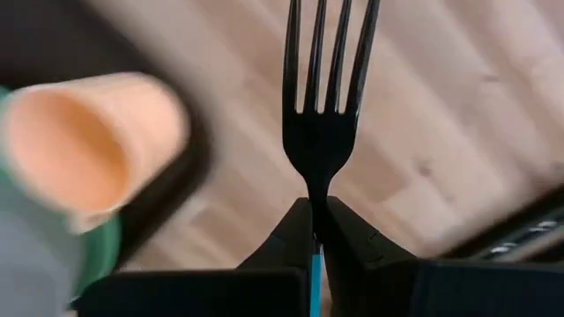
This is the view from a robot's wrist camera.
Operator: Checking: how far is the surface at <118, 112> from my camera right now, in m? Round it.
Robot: Estimated at 0.17 meters.
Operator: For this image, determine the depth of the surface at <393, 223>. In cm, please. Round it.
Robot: I'd say 27 centimeters.
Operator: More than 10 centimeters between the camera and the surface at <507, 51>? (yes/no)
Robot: Yes
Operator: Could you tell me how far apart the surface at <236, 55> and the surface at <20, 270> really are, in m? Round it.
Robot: ~0.27 meters
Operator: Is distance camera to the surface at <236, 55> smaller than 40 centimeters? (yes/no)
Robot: Yes
